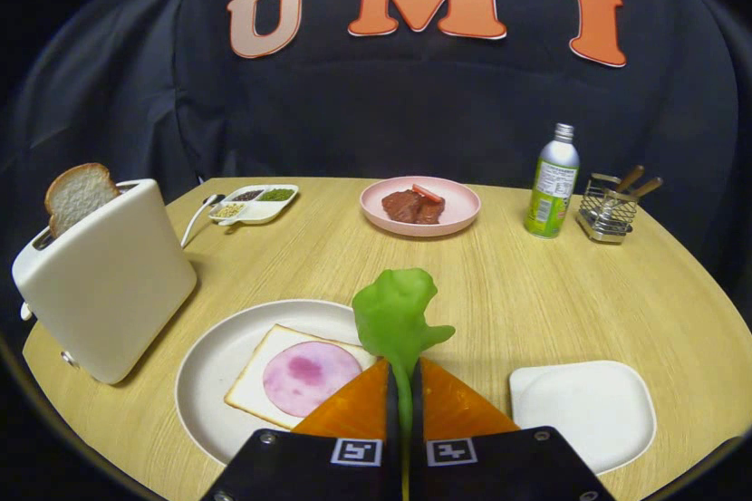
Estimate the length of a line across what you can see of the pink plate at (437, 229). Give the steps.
Physical span ≈ 21.2 cm
Opposite edges: (361, 206), (479, 206)
Span in pixels = 479 - 361 = 118 px
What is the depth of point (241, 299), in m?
0.311
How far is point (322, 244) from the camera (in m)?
0.436
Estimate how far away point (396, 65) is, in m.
0.593
